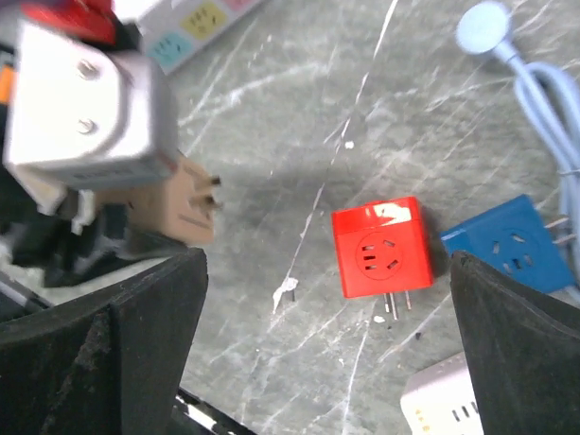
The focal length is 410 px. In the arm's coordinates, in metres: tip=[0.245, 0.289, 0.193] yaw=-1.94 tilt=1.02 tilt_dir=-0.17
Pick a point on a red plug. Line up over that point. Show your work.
Red plug: at (377, 229)
Going straight down, the gripper lands at: (394, 256)
Gap right in the image ≈ -0.010 m
Gap up in the image ≈ 0.018 m
Image right, in the arm's axes = (cos(yaw), sin(yaw)) = (cos(-1.94), sin(-1.94)) = (-0.361, -0.933)
Image up, in the arm's axes = (-sin(yaw), cos(yaw)) = (0.933, -0.361)
Move = gap right × image right + gap up × image up = -0.010 × (-0.361, -0.933) + 0.018 × (0.933, -0.361) = (0.020, 0.003) m
Target = tip + move = (0.245, 0.289) + (0.020, 0.003) = (0.265, 0.292) m
Distance to move = √(0.020² + 0.003²) = 0.02022 m
Lined up already (within 0.02 m)? 0.02022 ≥ 0.02, so no
